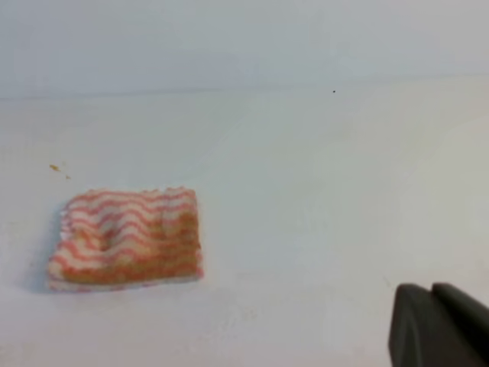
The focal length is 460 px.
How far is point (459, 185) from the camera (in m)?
0.46
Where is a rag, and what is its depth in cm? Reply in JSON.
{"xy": [127, 238], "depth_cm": 35.0}
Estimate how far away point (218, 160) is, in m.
0.47
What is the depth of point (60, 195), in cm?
41.4
